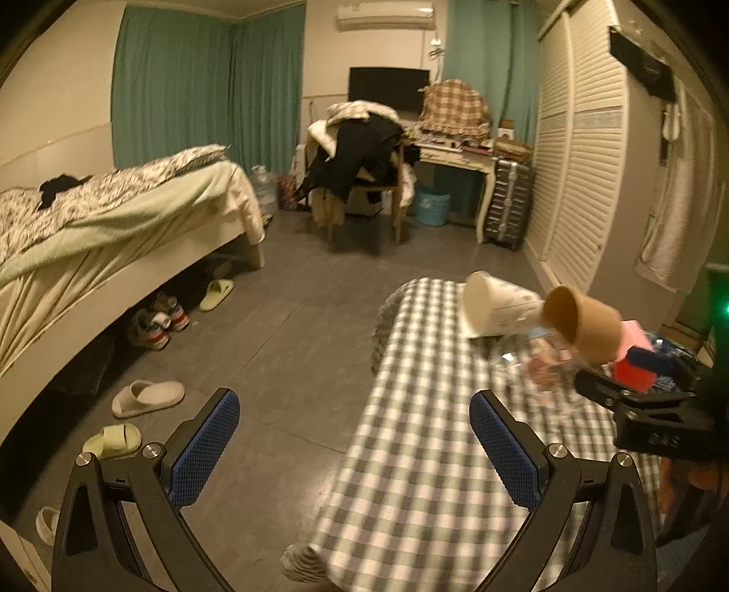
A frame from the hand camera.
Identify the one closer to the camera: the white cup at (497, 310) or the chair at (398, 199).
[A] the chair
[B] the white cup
[B] the white cup
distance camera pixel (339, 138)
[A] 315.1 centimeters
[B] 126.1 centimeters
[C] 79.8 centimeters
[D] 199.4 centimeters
[B] 126.1 centimeters
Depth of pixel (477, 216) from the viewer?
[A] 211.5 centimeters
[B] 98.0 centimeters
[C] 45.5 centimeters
[A] 211.5 centimeters
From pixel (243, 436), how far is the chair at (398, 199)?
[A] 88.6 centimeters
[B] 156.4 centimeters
[B] 156.4 centimeters
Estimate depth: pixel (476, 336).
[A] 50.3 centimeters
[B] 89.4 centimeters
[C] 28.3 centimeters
[C] 28.3 centimeters
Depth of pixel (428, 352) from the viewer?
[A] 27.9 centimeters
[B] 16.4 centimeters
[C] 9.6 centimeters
[A] 27.9 centimeters
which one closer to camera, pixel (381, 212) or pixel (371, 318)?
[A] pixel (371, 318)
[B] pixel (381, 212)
[A] pixel (371, 318)
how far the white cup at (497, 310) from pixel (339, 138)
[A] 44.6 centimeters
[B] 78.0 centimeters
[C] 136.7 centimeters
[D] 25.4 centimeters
[C] 136.7 centimeters
